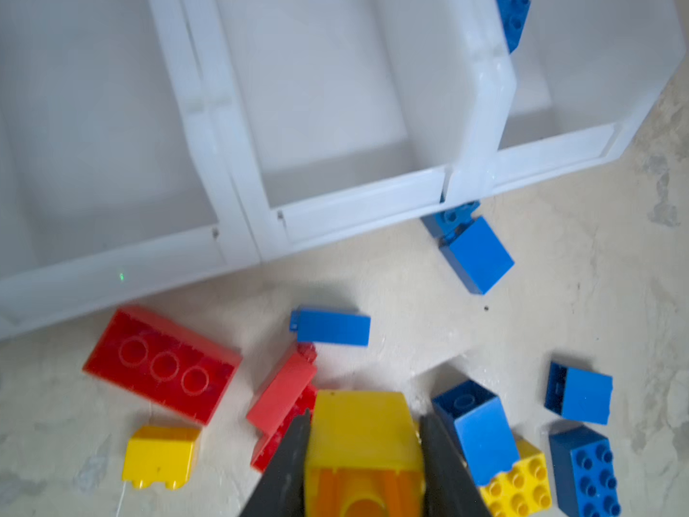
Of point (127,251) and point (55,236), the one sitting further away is point (55,236).
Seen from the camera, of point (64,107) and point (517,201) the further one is point (517,201).
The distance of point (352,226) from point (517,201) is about 13.2 cm.
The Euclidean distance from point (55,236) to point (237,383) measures 12.1 cm.
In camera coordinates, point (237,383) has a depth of 19.5 cm.
